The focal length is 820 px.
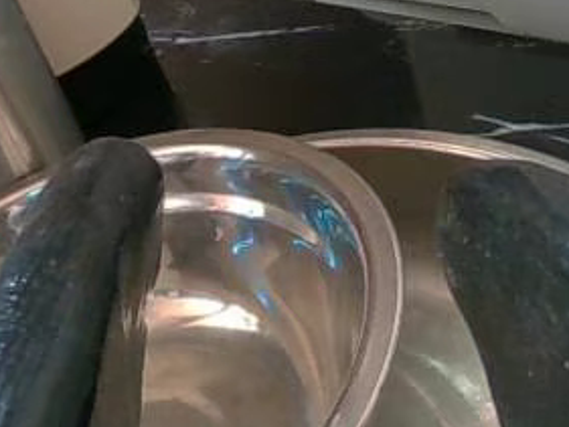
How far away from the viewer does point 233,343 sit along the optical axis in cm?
19.9

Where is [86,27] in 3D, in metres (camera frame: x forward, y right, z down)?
(0.354, -0.090, -0.085)

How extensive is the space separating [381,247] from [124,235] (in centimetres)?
8.5

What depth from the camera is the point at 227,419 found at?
0.628 ft

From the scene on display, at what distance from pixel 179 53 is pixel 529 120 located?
197 mm

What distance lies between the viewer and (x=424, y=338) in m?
0.193

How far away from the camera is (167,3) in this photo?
0.481 metres

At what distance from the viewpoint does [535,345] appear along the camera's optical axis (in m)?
0.080

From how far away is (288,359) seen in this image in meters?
0.191

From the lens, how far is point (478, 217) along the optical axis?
3.59 inches

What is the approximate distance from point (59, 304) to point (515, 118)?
0.242m

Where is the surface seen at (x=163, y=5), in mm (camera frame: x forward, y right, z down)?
(480, -74, -128)

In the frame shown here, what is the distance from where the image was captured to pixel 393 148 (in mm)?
204

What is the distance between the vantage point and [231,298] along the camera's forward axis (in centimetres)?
20.2

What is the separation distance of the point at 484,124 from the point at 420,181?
93mm

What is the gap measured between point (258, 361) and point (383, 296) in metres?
0.057

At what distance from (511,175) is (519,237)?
1.2 cm

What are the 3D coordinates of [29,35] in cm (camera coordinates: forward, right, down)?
(24.0, -7.9, -5.6)
